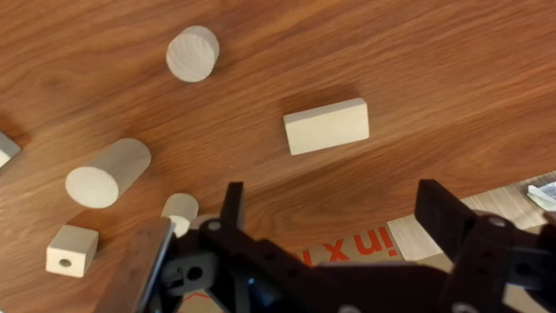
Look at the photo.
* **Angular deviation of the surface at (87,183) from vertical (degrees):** 87 degrees
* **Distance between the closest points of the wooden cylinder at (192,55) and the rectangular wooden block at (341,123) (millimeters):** 64 millimetres
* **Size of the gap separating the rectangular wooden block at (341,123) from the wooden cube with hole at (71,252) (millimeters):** 193 millimetres
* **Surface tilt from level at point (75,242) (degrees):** 88 degrees
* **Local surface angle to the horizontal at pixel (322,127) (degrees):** 0 degrees
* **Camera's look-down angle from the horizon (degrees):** 60 degrees
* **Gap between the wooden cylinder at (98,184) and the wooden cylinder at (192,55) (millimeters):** 70 millimetres
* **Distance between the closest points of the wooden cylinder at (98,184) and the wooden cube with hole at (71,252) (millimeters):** 88 millimetres
